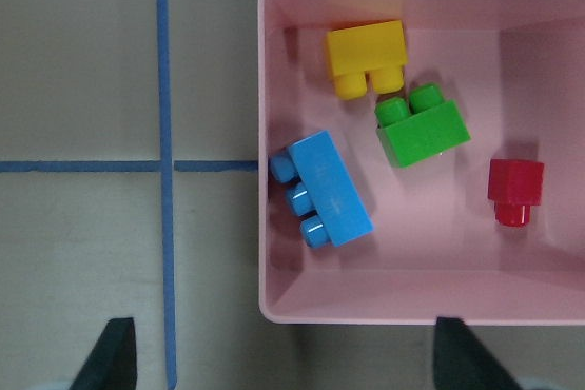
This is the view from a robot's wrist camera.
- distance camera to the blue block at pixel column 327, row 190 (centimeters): 41
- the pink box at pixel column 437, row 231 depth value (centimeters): 45
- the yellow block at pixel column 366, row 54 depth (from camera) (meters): 0.41
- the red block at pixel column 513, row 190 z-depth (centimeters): 41
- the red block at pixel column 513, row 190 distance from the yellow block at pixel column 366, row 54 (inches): 7
